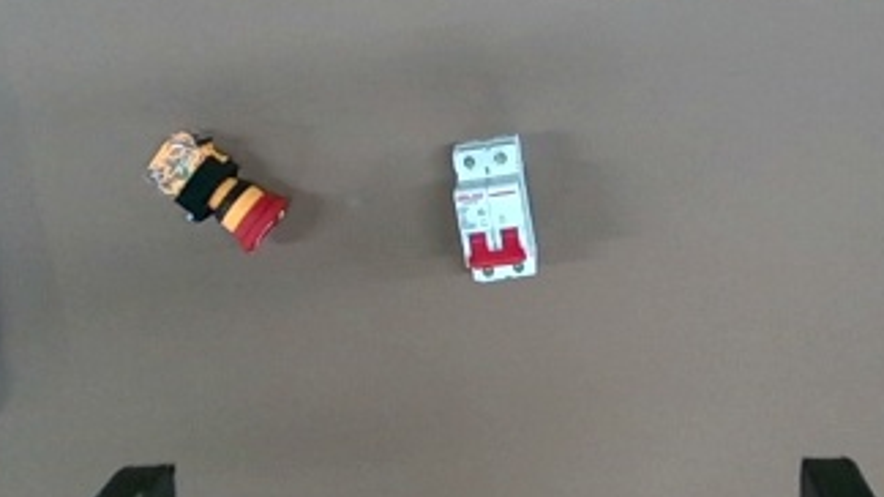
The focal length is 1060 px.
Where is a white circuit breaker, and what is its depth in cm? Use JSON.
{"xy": [495, 228], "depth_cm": 56.9}
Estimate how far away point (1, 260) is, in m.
0.64
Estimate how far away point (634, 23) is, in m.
0.62
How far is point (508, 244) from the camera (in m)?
0.57
